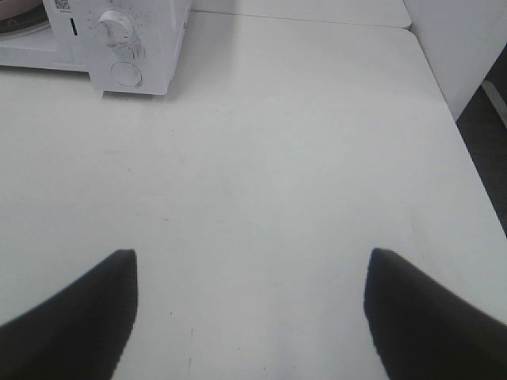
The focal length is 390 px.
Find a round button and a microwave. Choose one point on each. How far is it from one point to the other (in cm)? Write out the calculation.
Round button: pixel (125, 73), depth: about 48.4 cm
Microwave: pixel (122, 41), depth: about 43.2 cm
Gap in the image plane: about 2.5 cm
Depth gap = 48.4 - 43.2 = 5.2 cm
Distance = sqrt(gap in the image plane^2 + depth gap^2) = sqrt(2.5^2 + 5.2^2) = 5.8 cm
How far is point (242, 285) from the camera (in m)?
0.368
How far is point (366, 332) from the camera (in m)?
0.349
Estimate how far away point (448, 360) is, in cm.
7.8
